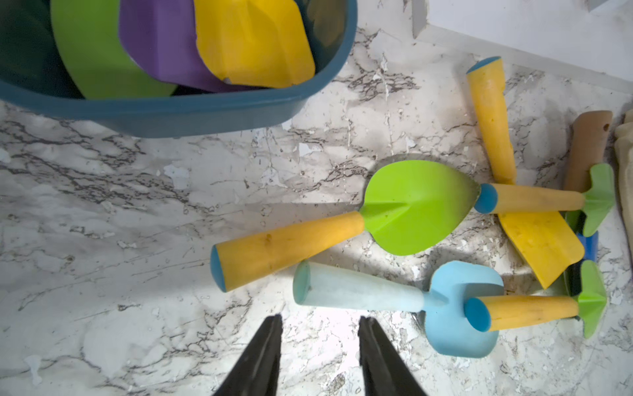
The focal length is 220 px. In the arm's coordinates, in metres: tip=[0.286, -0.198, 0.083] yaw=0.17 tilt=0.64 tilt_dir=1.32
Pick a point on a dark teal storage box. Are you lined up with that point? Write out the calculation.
Dark teal storage box: pixel (126, 113)
Spot straight below the gripper: (299, 298)
Offset right in the picture: about -0.077 m
Offset up in the picture: about 0.080 m
Picture right, in the arm's axes = (cos(yaw), sin(yaw)) = (cos(0.17), sin(0.17)) = (0.986, 0.169)
Picture up, in the arm's axes = (-sin(yaw), cos(yaw)) = (-0.169, 0.986)
Move = offset right * picture right + offset up * picture up = -0.077 * (0.986, 0.169) + 0.080 * (-0.169, 0.986) = (-0.089, 0.066) m
Target = tip + move = (0.286, -0.198) + (-0.089, 0.066) = (0.197, -0.132) m
Length of the move = sqrt((-0.089)^2 + 0.066^2) = 0.111 m
Lined up (within 0.02 m)? 0.111 >= 0.02, so no
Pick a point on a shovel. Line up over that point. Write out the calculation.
Shovel: pixel (324, 285)
Spot straight below the gripper: (299, 298)
Offset right in the picture: about 0.014 m
Offset up in the picture: about 0.007 m
Picture right, in the arm's axes = (cos(yaw), sin(yaw)) = (cos(0.17), sin(0.17)) = (0.986, 0.169)
Picture up, in the arm's axes = (-sin(yaw), cos(yaw)) = (-0.169, 0.986)
Move = offset right * picture right + offset up * picture up = 0.014 * (0.986, 0.169) + 0.007 * (-0.169, 0.986) = (0.013, 0.009) m
Target = tip + move = (0.286, -0.198) + (0.013, 0.009) = (0.299, -0.189) m
Length of the move = sqrt(0.013^2 + 0.009^2) = 0.016 m
Lined up already (within 0.02 m)? 0.016 < 0.02, so yes
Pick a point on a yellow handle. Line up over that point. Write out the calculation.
Yellow handle: pixel (245, 259)
Spot straight below the gripper: (299, 298)
Offset right in the picture: about -0.031 m
Offset up in the picture: about 0.024 m
Picture right, in the arm's axes = (cos(yaw), sin(yaw)) = (cos(0.17), sin(0.17)) = (0.986, 0.169)
Picture up, in the arm's axes = (-sin(yaw), cos(yaw)) = (-0.169, 0.986)
Move = offset right * picture right + offset up * picture up = -0.031 * (0.986, 0.169) + 0.024 * (-0.169, 0.986) = (-0.035, 0.018) m
Target = tip + move = (0.286, -0.198) + (-0.035, 0.018) = (0.251, -0.180) m
Length of the move = sqrt((-0.035)^2 + 0.018^2) = 0.039 m
Lined up already (within 0.02 m)? 0.039 >= 0.02, so no
